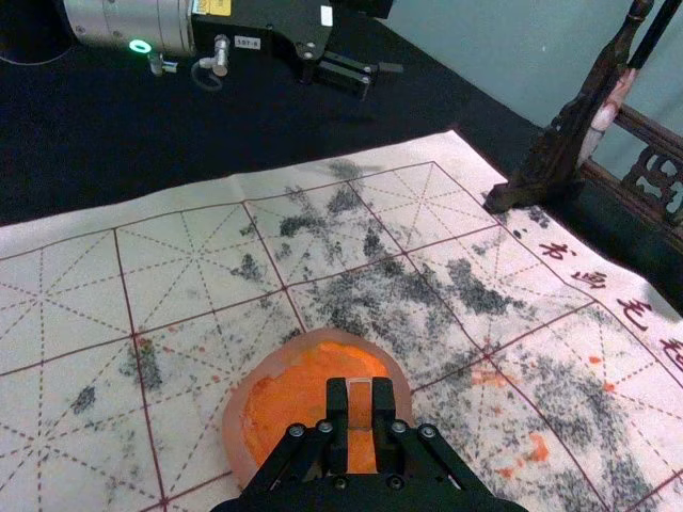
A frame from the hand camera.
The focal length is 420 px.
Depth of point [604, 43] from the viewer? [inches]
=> Close to 15.9 inches.
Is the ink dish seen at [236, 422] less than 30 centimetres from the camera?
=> yes
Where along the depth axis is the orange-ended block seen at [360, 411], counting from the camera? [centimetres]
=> Approximately 15.7 centimetres.
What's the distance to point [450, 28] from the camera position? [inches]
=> Approximately 22.5 inches.
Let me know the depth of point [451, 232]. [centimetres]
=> About 34.7 centimetres from the camera.
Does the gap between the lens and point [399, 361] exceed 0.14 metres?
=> yes
